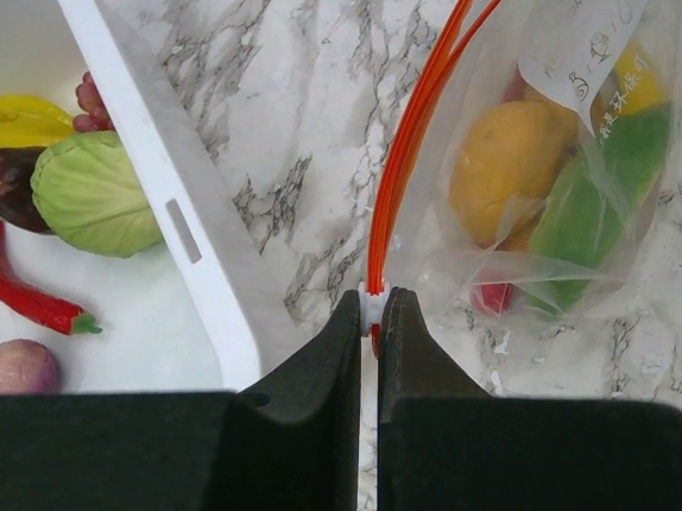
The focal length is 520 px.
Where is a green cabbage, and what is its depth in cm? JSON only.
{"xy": [89, 199], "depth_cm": 35.1}
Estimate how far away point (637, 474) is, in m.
0.031
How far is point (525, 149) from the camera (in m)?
0.205
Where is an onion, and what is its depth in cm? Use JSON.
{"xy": [12, 368], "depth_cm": 38.1}
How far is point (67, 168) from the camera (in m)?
0.349
